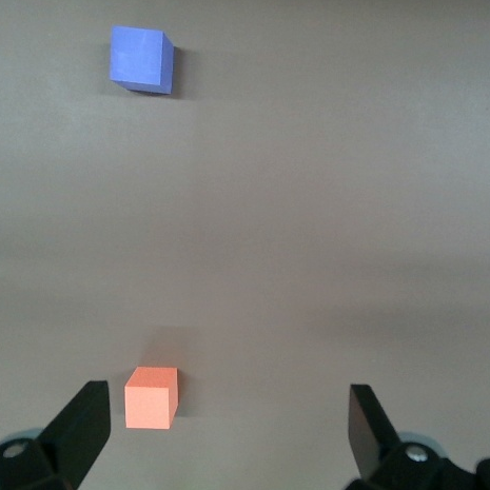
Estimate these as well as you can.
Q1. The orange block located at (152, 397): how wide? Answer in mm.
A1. 76

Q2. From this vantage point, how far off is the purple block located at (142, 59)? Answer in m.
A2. 0.472

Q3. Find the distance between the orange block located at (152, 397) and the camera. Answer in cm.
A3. 55.4

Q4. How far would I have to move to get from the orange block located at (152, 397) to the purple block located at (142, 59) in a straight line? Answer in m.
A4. 0.433

